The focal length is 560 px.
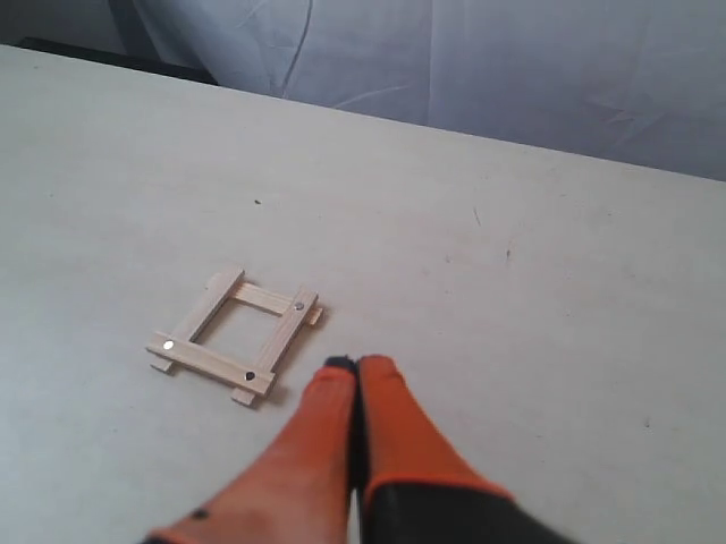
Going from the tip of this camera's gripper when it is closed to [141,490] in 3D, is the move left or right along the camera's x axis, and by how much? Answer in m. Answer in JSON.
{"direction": "left", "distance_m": 0.150}

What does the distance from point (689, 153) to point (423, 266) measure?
0.41 m

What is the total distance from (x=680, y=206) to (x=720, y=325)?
5.90 inches

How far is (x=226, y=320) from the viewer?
1.585 ft

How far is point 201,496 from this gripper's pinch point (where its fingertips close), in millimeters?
314

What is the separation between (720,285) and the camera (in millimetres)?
499

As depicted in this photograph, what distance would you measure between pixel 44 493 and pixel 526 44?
0.66 metres

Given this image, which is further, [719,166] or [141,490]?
[719,166]

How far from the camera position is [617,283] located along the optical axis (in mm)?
502

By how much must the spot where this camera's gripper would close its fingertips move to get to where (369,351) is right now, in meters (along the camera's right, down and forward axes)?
(0.007, 0.053, 0.338)

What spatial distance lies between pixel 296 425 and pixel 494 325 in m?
0.41

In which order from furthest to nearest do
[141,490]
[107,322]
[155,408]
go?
[107,322] → [155,408] → [141,490]

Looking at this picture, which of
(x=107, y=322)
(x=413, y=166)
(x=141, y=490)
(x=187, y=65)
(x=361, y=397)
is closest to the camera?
(x=361, y=397)

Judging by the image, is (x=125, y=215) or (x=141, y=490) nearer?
(x=141, y=490)

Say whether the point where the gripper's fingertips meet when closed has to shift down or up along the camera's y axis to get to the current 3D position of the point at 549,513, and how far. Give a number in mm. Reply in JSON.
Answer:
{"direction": "down", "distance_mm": 142}

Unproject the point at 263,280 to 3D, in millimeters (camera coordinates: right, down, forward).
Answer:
(-90, 29, 515)

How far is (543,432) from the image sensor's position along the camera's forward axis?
40.7cm

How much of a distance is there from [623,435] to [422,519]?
0.40m

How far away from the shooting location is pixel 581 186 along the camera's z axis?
597 millimetres

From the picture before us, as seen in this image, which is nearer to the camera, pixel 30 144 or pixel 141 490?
pixel 141 490

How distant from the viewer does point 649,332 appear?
0.47 meters

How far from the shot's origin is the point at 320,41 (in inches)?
31.44

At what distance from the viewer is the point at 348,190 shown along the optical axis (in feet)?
1.97

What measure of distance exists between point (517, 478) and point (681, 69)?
50.2 cm

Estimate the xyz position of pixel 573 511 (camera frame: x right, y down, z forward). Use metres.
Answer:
(0.139, 0.173, 0.370)

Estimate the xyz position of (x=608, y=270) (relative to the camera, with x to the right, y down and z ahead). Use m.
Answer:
(0.226, 0.020, 0.514)

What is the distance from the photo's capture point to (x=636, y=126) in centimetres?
69.3
